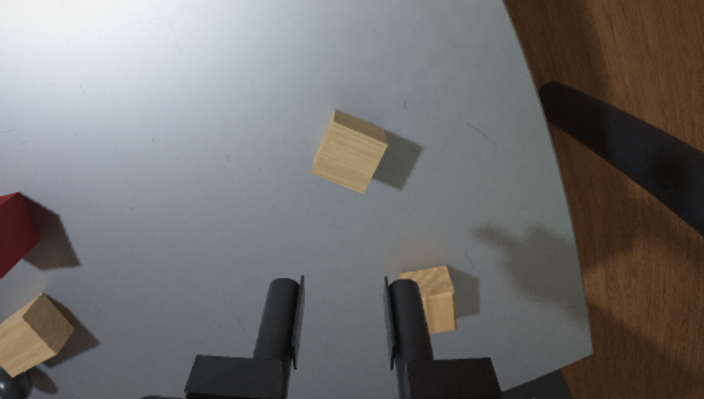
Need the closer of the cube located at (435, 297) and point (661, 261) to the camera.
cube located at (435, 297)
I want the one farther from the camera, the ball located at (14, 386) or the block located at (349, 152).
ball
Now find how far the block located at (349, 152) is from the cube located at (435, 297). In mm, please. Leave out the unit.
100
